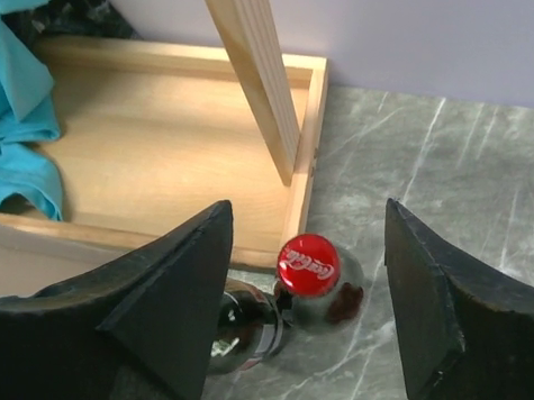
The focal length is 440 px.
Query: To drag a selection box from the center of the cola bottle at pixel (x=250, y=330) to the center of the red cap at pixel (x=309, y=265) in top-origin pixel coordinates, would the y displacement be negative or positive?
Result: negative
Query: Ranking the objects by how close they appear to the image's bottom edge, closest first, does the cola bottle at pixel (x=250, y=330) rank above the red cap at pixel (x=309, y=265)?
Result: yes
